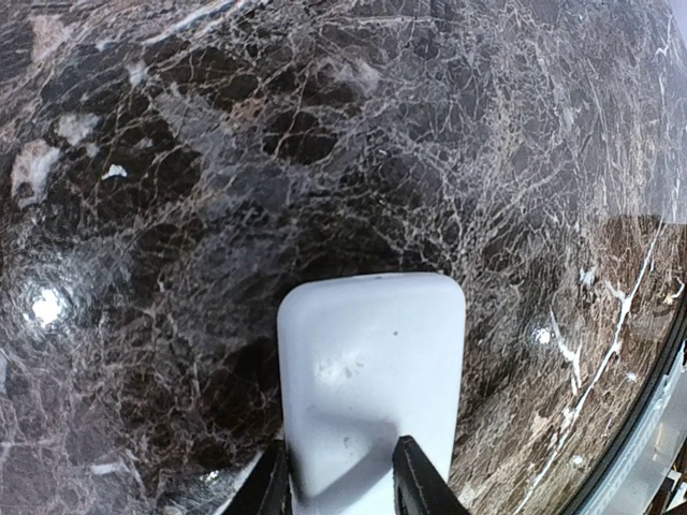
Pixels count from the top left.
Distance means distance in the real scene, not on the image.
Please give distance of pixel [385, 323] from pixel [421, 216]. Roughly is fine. roughly 0.04 meters
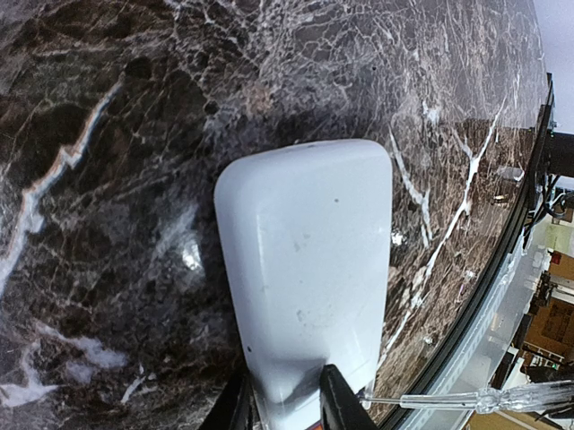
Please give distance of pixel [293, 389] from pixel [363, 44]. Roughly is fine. roughly 0.12 meters
